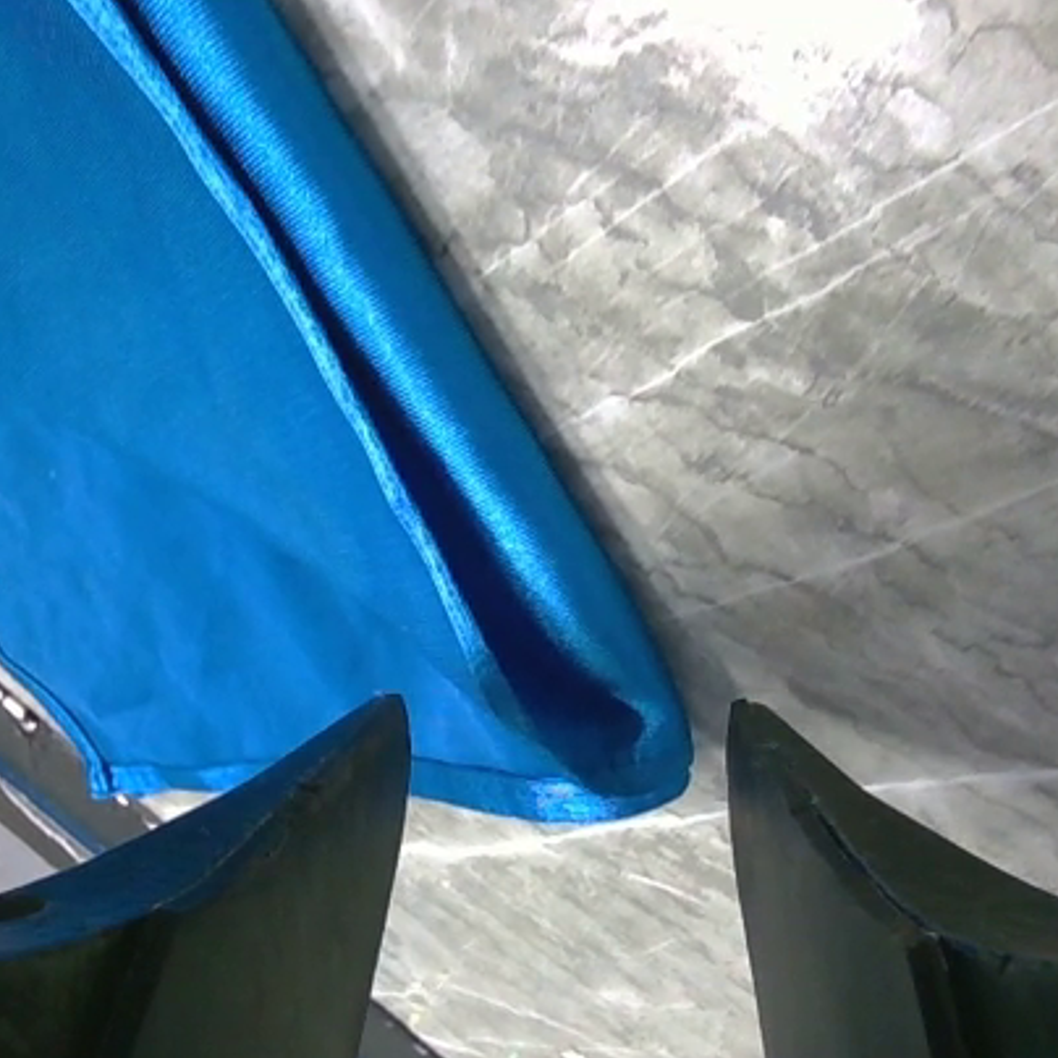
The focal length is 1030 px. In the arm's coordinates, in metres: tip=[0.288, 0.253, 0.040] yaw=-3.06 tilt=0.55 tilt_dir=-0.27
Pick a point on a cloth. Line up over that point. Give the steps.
Cloth: pixel (92, 297)
Going straight down, the gripper lands at: (613, 666)
Offset right in the image ≈ -0.106 m
Offset up in the image ≈ 0.037 m
Image right, in the arm's axes = (cos(yaw), sin(yaw)) = (cos(-3.06), sin(-3.06)) = (-0.997, -0.082)
Image up, in the arm's axes = (-sin(yaw), cos(yaw)) = (0.082, -0.997)
Move = offset right × image right + offset up × image up = -0.106 × (-0.997, -0.082) + 0.037 × (0.082, -0.997) = (0.109, -0.028) m
Goal = tip + move = (0.288, 0.253) + (0.109, -0.028) = (0.397, 0.225) m
Length of the move = √(0.109² + (-0.028)²) = 0.113 m
Lined up already (within 0.02 m)? 0.113 ≥ 0.02, so no
